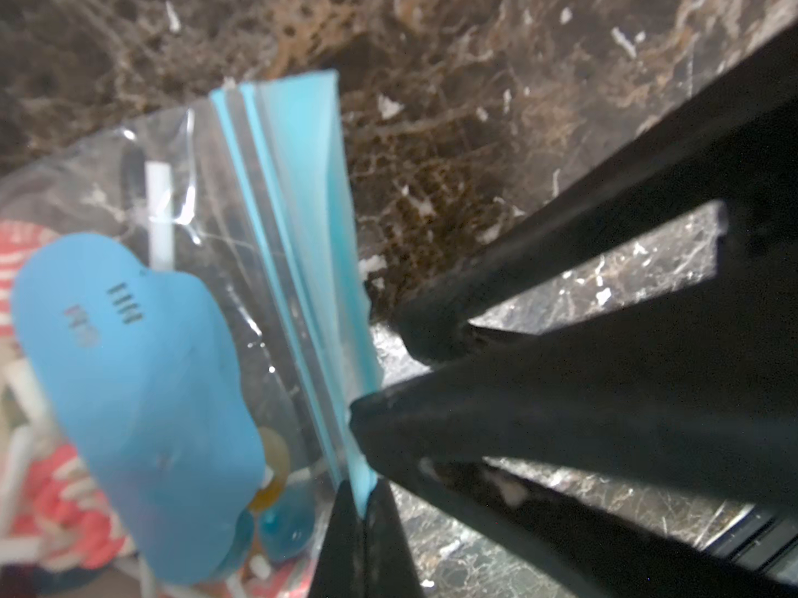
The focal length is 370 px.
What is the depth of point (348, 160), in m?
0.083
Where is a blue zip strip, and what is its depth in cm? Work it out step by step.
Position in the image: (219, 93)
Edge pixels: (215, 90), (337, 485)
Size in the image = sqrt((337 - 215)**2 + (485 - 90)**2) = 413 px
True size ~ 8.5 cm
Distance = focal length * true size / size in the image = 370 * 8.5 / 413 = 7.6 cm
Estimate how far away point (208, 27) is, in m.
0.069
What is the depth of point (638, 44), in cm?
9.9
